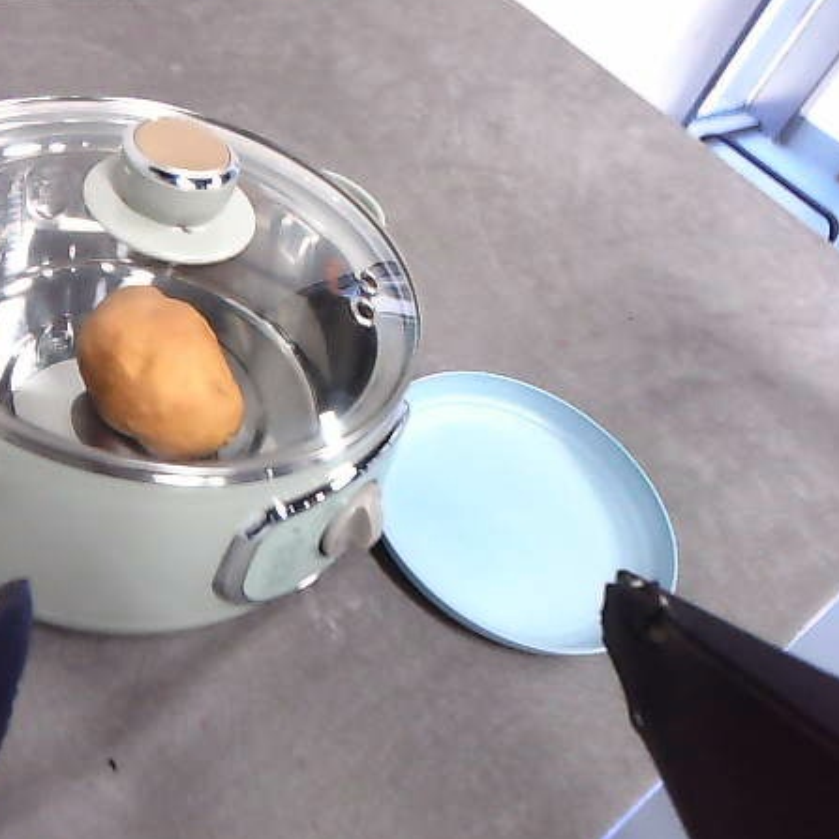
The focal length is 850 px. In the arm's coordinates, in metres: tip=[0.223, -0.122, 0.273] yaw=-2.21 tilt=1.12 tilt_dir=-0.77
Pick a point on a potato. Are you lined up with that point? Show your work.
Potato: at (160, 372)
Going straight down, the gripper lands: below the image
Offset right in the image ≈ -0.033 m
Offset up in the image ≈ 0.215 m
Image right, in the arm's axes = (cos(yaw), sin(yaw)) = (cos(-2.21), sin(-2.21)) = (-0.597, -0.803)
Image up, in the arm's axes = (-sin(yaw), cos(yaw)) = (0.803, -0.597)
Move = offset right × image right + offset up × image up = -0.033 × (-0.597, -0.803) + 0.215 × (0.803, -0.597) = (0.192, -0.102) m
Goal = tip + move = (0.223, -0.122) + (0.192, -0.102) = (0.415, -0.224) m
Length of the move = √(0.192² + (-0.102)²) = 0.217 m
Lined up (within 0.02 m)? 0.217 ≥ 0.02, so no
